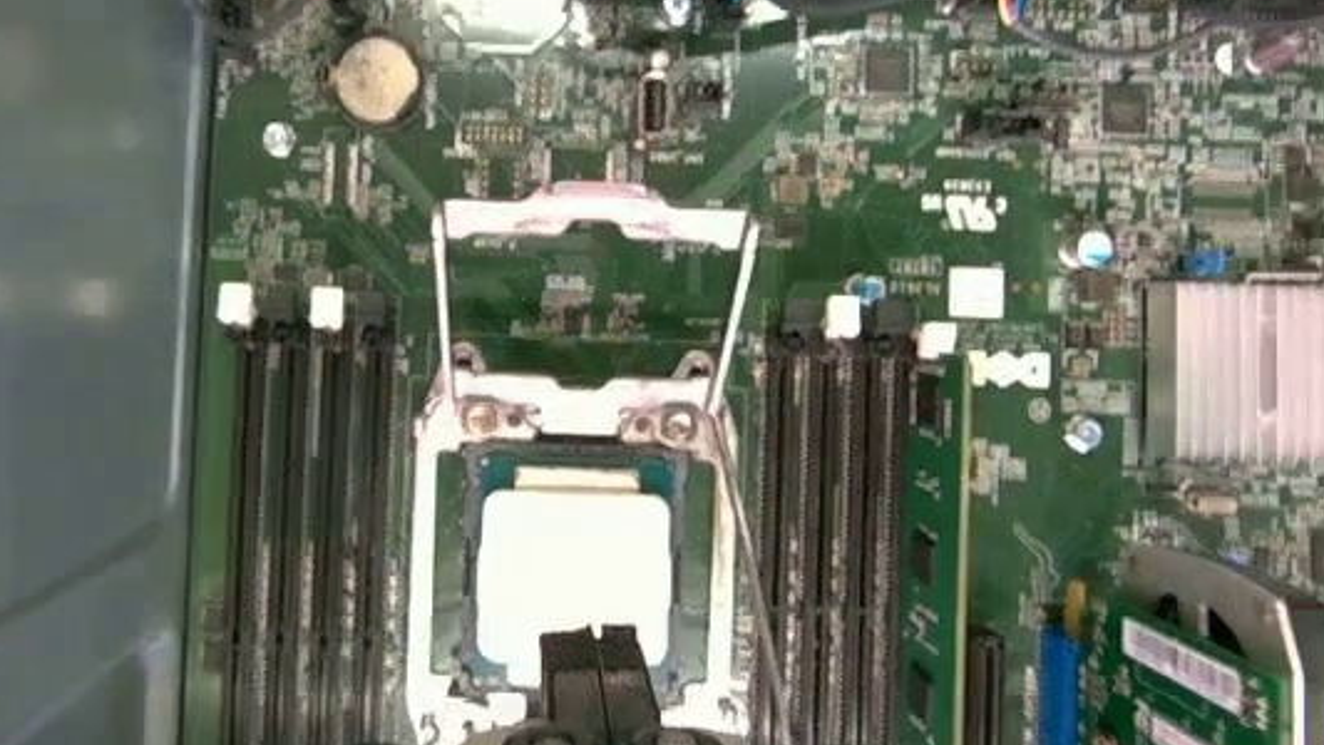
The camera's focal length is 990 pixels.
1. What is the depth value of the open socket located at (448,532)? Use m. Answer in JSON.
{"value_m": 0.231}
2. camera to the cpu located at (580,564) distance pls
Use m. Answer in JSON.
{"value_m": 0.223}
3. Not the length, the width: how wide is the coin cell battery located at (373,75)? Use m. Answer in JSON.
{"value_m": 0.022}
